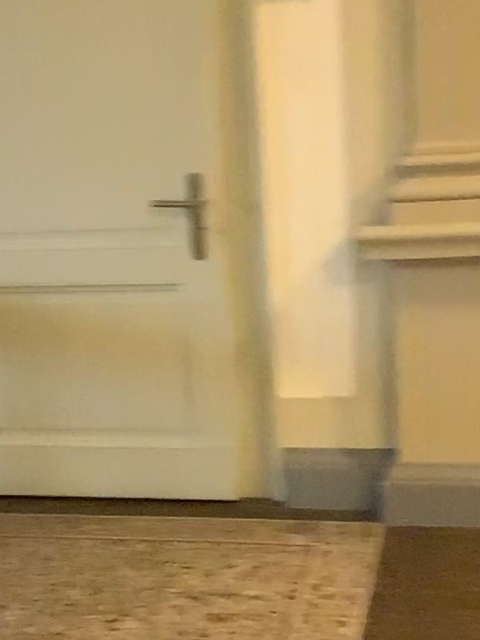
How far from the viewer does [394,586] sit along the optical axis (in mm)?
3446

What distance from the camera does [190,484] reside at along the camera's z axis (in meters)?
4.14

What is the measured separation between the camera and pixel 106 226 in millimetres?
3963

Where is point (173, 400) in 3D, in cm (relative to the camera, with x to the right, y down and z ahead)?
(-22, 26, 408)

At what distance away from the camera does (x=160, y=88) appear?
383 cm

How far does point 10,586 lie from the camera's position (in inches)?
141

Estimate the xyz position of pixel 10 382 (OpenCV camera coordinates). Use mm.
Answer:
(-759, 207, 4168)

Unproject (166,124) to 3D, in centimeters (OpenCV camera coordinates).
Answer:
(-22, -59, 385)

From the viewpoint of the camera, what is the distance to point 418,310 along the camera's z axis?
377 cm

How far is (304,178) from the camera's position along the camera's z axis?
3853 millimetres

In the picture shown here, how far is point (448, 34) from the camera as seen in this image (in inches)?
142

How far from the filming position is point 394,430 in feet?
12.7
